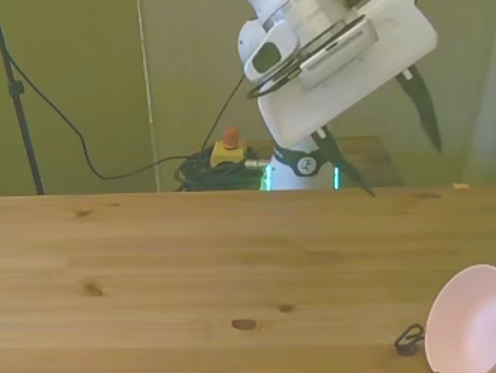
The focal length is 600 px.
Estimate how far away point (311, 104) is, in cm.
65.1
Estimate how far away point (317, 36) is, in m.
0.609
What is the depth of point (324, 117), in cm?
65.2
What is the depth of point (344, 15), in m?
0.614
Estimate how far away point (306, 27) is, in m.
0.609
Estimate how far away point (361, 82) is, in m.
0.638
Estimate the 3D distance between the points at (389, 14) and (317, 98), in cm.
11.1
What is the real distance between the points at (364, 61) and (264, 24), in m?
0.114
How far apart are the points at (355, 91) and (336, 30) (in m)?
0.065
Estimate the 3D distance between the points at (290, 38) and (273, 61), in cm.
2.8
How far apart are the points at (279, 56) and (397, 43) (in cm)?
12.3
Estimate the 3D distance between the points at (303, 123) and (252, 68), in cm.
8.1
